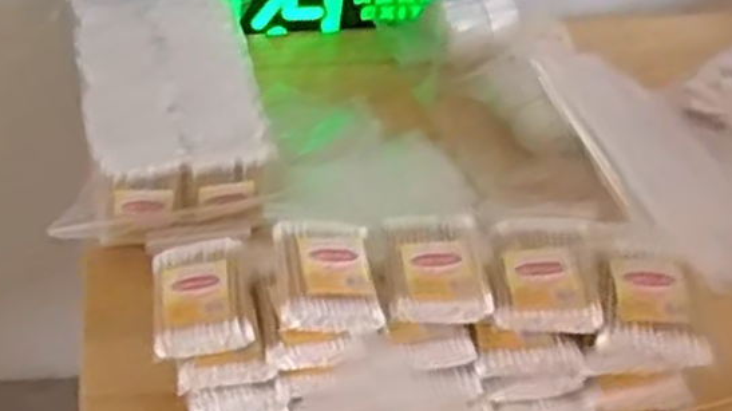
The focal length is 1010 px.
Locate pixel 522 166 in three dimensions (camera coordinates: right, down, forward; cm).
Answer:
(10.9, -2.9, 75.2)

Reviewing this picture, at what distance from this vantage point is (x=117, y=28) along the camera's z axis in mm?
733

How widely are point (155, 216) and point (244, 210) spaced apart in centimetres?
6.0

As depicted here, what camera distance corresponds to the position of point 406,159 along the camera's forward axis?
2.499ft

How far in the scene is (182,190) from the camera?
669mm

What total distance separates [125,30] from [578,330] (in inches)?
15.02

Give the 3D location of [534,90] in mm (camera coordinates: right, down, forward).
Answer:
(125, -88, 798)

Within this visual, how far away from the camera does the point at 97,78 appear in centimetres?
70.1

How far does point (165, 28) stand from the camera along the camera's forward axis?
734mm

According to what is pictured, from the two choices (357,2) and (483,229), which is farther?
(357,2)

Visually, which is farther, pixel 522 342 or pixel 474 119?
pixel 474 119

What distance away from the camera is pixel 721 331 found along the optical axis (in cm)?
68.3

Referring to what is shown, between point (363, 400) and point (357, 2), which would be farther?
point (357, 2)

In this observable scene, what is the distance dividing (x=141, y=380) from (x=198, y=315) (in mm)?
71

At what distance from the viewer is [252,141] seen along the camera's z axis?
67.0 cm

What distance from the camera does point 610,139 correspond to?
86.8cm

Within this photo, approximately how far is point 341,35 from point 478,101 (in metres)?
0.156

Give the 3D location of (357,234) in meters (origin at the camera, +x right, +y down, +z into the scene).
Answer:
(-0.006, 0.018, 0.619)

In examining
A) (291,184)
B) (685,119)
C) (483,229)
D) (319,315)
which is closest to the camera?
(319,315)

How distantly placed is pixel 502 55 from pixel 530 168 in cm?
10.9

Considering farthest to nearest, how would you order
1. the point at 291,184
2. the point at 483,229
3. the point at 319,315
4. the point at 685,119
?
the point at 685,119 → the point at 291,184 → the point at 483,229 → the point at 319,315

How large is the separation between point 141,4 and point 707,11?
1.675 ft

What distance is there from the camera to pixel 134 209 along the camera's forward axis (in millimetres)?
671
